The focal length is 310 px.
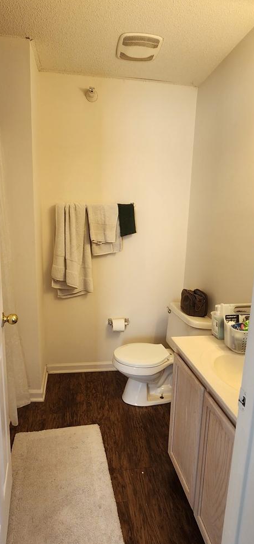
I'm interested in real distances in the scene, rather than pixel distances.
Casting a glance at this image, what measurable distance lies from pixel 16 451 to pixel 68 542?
650mm

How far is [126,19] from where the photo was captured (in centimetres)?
166

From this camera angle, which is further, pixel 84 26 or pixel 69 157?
pixel 69 157

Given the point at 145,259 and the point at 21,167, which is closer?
the point at 21,167

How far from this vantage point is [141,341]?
2.84 meters

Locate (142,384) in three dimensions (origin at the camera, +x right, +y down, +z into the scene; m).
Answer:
(0.11, 0.86, 2.33)

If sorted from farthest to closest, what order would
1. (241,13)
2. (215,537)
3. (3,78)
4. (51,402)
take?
1. (51,402)
2. (3,78)
3. (241,13)
4. (215,537)

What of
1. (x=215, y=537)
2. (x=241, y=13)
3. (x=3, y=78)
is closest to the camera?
(x=215, y=537)

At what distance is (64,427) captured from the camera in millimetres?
2032

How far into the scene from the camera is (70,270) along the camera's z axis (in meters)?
2.43

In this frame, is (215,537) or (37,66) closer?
(215,537)

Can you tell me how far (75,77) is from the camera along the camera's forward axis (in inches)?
91.4

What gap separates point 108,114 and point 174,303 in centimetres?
155

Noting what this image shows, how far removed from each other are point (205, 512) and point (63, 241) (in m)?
1.87

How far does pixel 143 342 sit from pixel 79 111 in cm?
196

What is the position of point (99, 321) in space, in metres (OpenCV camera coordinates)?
(-0.25, 0.44, 2.72)

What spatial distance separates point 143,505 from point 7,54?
2594 mm

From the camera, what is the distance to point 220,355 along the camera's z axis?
142 cm

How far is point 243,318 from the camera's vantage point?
60.0 inches

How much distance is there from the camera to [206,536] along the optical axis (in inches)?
46.8

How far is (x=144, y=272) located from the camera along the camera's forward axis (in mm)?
2725

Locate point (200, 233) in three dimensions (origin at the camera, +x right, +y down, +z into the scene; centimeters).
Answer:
(56, -29, 241)

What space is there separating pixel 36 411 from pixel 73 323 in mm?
757
